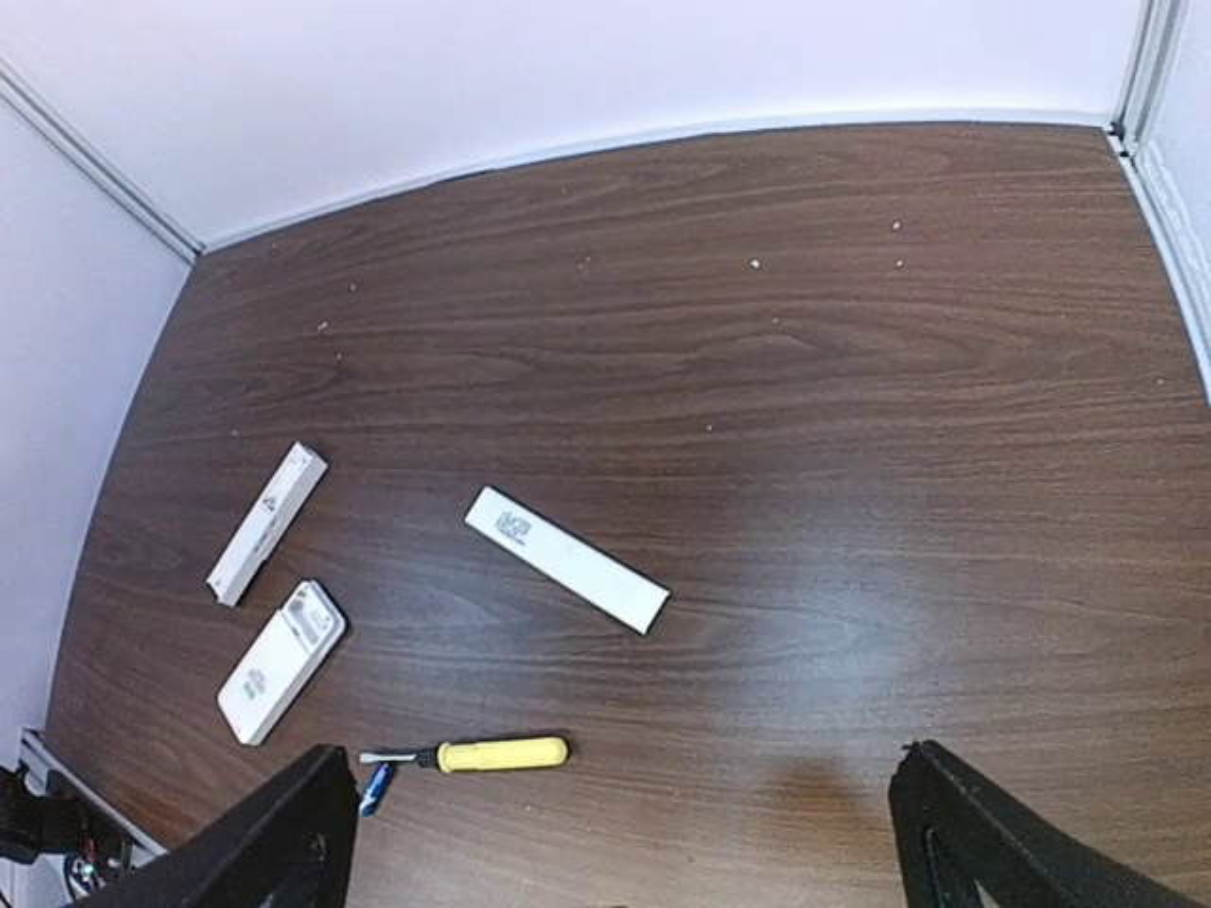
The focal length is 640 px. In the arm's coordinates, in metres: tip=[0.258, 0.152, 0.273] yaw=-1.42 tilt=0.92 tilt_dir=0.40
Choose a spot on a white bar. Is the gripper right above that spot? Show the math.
White bar: pixel (625, 594)
Going straight down, the gripper lands at: (776, 757)
Error right in the image ~ -0.083 m
Error up in the image ~ 0.102 m
Image right, in the arm's axes = (cos(yaw), sin(yaw)) = (cos(-1.42), sin(-1.42)) = (0.150, -0.989)
Image up, in the arm's axes = (-sin(yaw), cos(yaw)) = (0.989, 0.150)
Move = error right * image right + error up * image up = -0.083 * (0.150, -0.989) + 0.102 * (0.989, 0.150) = (0.088, 0.097) m
Target = tip + move = (0.258, 0.152) + (0.088, 0.097) = (0.346, 0.249) m
Distance to move = sqrt(0.088**2 + 0.097**2) = 0.131 m
Lined up (within 0.02 m)? 0.131 >= 0.02, so no
